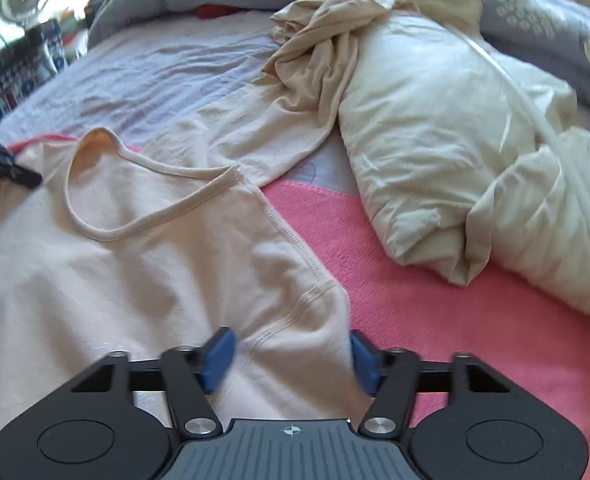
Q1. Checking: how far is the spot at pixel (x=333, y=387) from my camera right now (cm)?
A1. 12.1 centimeters.

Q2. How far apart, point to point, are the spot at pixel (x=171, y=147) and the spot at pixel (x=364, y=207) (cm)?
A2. 16.1 centimeters.

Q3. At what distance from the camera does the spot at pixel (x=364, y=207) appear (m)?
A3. 0.196 meters.

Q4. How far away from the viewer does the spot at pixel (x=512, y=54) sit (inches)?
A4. 15.9 inches.

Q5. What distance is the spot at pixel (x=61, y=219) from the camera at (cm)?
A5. 17.5 centimeters.

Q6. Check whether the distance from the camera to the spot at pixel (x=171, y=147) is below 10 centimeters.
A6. Nope.

